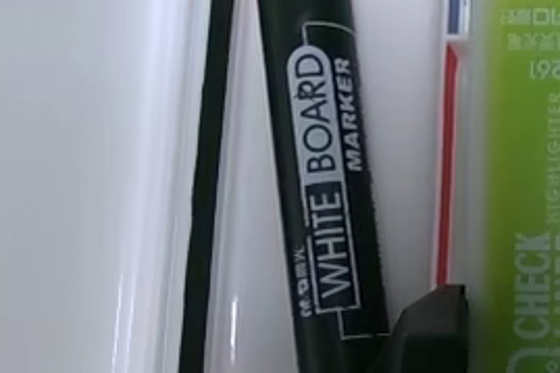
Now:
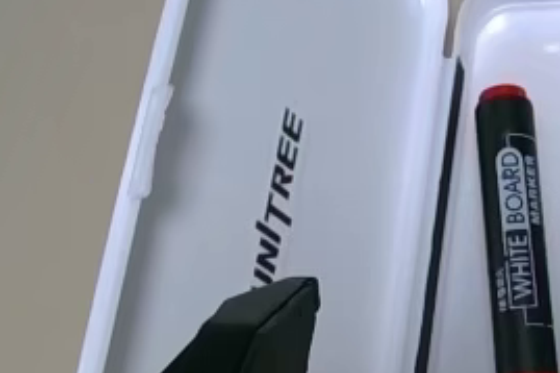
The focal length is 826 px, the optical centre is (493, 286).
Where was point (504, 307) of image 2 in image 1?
[308, 310]
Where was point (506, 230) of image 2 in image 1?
[307, 184]
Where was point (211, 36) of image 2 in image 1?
out of view
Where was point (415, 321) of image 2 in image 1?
[173, 332]
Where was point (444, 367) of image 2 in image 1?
out of view
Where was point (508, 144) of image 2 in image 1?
[307, 41]
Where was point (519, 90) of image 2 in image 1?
out of view
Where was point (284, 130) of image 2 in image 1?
out of view
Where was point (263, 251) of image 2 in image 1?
out of view
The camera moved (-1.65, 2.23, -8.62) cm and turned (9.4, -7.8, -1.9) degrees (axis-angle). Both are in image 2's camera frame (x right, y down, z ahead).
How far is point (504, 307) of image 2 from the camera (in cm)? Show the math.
Match in image 1: (308, 310)
Lens distortion: small
With the camera's turn undone = (308, 310) rotated by (-9.4, 7.8, 1.9) degrees = (418, 441)
Disparity in y = 441 - 307 = 134 px
Pixels from centre = 441 - 286 = 155 px
Depth = (focal length * move down - pixels from centre * move ahead) / disparity = (826 * 2.23 - 155 * (-8.62)) / 134 = (1841.98 - (-1336.1)) / 134 = 3178.08 / 134 = 23.7 cm
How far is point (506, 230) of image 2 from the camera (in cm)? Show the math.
Match in image 1: (307, 184)
Lens distortion: small
With the camera's turn undone = (307, 184) rotated by (-9.4, 7.8, 1.9) degrees = (425, 317)
Disparity in y = 317 - 230 = 87 px
Pixels from centre = 317 - 286 = 31 px
Depth = (focal length * move down - pixels from centre * move ahead) / disparity = (826 * 2.23 - 31 * (-8.62)) / 87 = (1841.98 - (-267.22)) / 87 = 2109.2 / 87 = 24.2 cm
